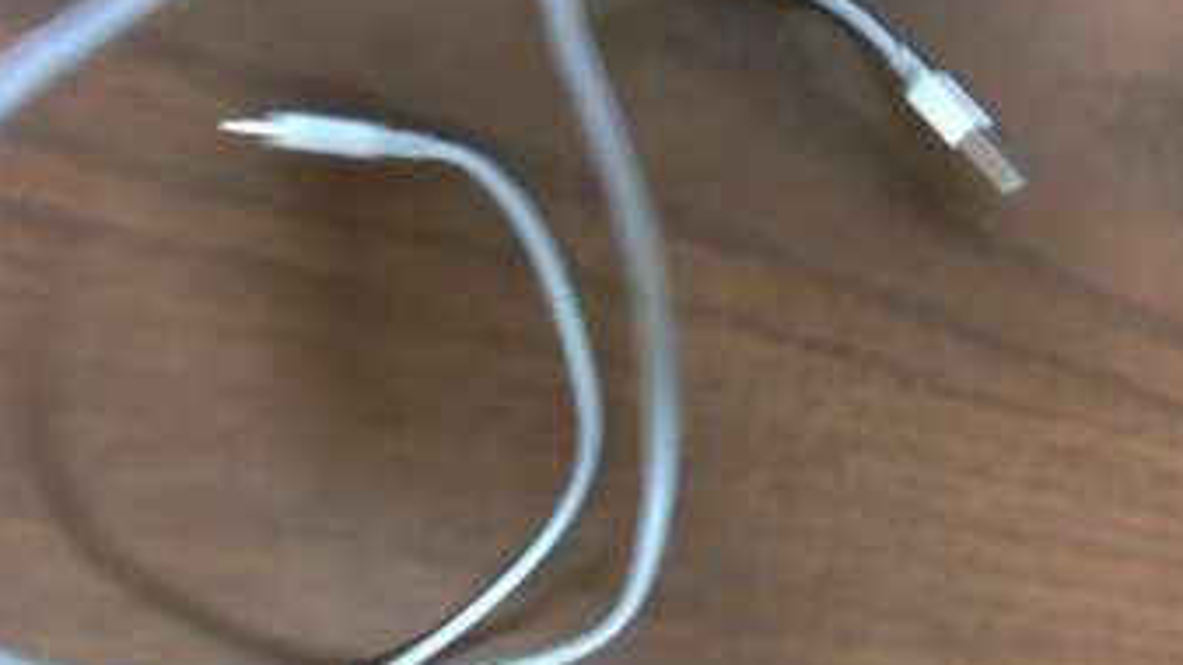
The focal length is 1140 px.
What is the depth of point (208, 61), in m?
0.20
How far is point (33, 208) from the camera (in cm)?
19.4
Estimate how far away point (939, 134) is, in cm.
22.4
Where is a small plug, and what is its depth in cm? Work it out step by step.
Location: (943, 103)
Edge pixels: (916, 73), (1019, 188)
Size in pixels = √((1019 - 916)² + (188 - 73)²) = 154 px
Real size ≈ 3.0 cm
Depth = focal length · real size / size in pixels = 1140 · 3.0 / 154 = 22.2 cm
